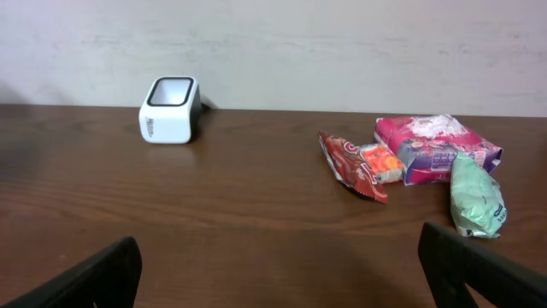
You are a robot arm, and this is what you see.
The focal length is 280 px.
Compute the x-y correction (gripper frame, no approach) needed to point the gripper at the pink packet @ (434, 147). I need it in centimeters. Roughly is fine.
22 centimeters to the right, 8 centimeters down.
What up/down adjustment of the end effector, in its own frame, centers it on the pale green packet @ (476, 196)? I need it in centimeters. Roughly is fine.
9 centimeters down.
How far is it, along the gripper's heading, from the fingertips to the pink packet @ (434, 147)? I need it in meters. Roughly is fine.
Approximately 0.27 meters.
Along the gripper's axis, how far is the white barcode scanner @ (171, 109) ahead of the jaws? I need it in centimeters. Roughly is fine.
Approximately 37 centimeters.
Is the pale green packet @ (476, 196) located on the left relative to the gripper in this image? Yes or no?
No.
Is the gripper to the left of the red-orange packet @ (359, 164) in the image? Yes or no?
Yes.
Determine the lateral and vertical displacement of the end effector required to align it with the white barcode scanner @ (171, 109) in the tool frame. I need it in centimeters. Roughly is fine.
17 centimeters to the left, 5 centimeters down.
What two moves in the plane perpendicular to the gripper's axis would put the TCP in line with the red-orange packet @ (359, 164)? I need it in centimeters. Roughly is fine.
11 centimeters to the right, 9 centimeters down.
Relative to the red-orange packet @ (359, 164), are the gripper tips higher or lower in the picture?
Lower.
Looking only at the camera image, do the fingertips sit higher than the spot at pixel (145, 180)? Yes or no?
No.
